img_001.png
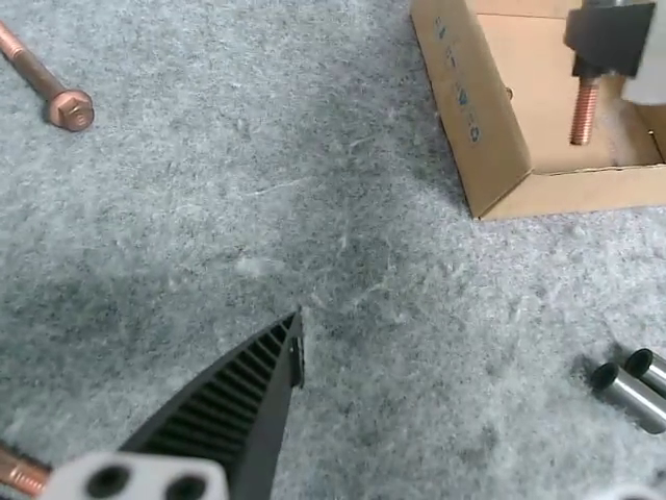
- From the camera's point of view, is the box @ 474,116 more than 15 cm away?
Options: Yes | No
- Yes
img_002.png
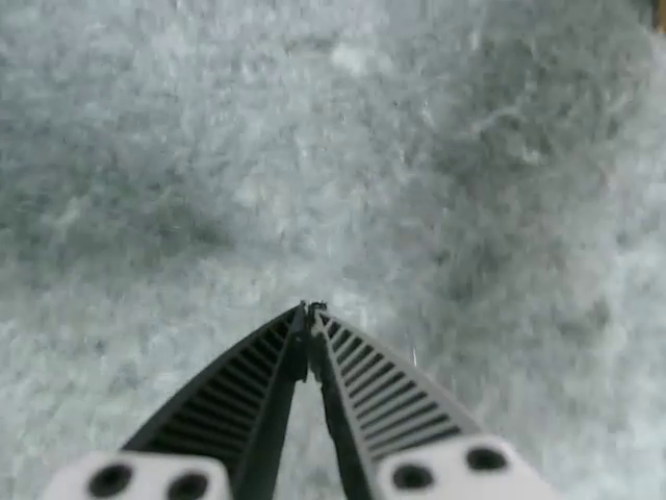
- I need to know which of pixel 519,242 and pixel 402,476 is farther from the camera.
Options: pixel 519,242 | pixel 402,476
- pixel 519,242
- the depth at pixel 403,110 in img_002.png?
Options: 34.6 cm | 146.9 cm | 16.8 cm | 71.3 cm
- 16.8 cm
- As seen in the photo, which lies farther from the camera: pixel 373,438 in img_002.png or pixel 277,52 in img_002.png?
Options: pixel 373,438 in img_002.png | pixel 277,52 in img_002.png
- pixel 277,52 in img_002.png
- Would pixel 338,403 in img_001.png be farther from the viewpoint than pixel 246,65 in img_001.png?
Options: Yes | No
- No
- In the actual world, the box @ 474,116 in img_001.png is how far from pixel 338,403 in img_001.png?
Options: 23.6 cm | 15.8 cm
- 15.8 cm
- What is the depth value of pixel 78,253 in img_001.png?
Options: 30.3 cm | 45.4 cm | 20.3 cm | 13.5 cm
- 20.3 cm
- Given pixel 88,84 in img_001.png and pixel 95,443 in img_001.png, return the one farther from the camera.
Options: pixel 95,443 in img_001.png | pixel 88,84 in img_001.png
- pixel 88,84 in img_001.png
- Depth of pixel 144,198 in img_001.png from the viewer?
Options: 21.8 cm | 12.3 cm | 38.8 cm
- 21.8 cm
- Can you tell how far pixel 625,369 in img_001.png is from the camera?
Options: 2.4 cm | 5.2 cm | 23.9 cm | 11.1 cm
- 23.9 cm
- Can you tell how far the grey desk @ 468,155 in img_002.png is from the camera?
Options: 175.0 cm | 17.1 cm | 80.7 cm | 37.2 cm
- 17.1 cm
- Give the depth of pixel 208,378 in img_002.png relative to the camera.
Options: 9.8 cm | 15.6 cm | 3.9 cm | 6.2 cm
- 9.8 cm
